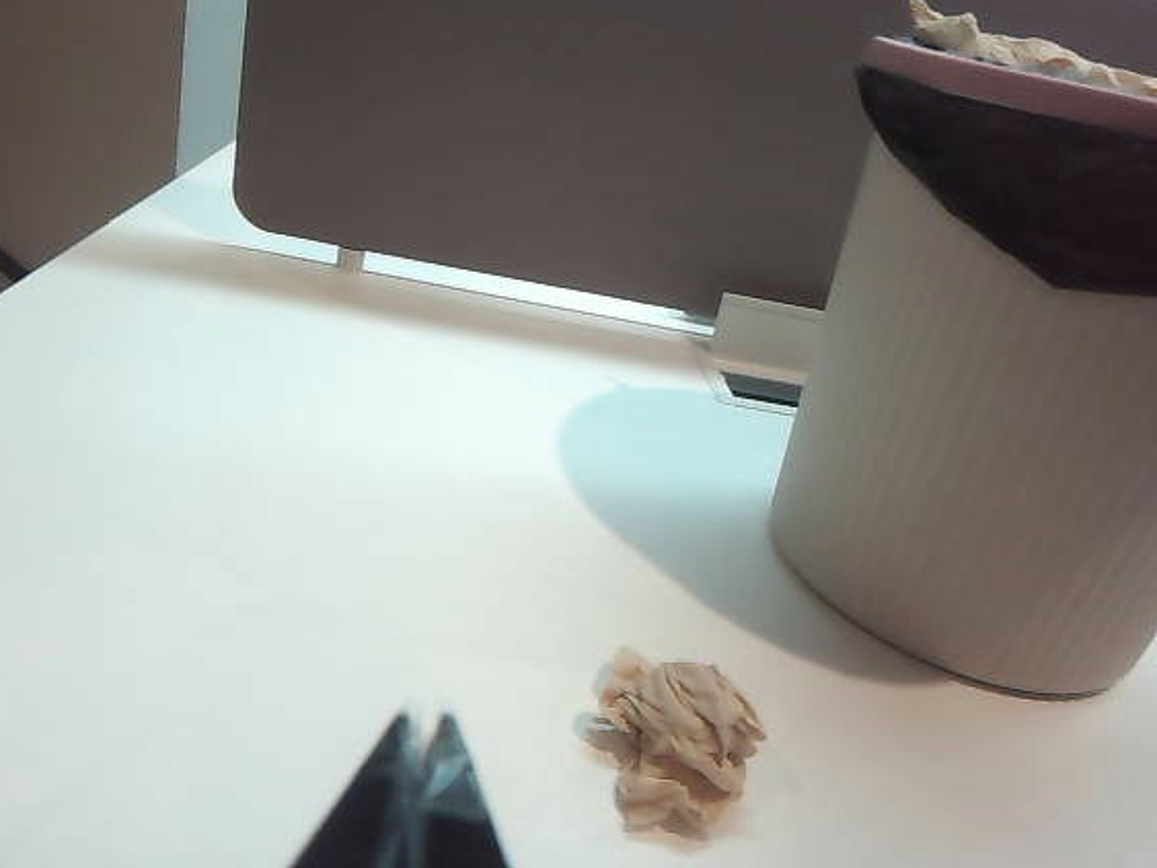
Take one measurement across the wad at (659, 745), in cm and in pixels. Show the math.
Real span ≈ 6.1 cm
Edges: (584, 733), (748, 760)
Span in the image = √((748 - 584)² + (760 - 733)²) = 166 px
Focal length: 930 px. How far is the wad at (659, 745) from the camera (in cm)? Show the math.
Distance = focal length · real span / span in the image = 930 · 6.1 / 166 = 34.2 cm
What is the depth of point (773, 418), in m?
0.688
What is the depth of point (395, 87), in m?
0.735
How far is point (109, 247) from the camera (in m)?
0.745
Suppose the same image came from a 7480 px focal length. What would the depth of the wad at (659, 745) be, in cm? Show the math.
Distance = focal length · real span / span in the image = 7480 · 6.1 / 166 = 274.9 cm
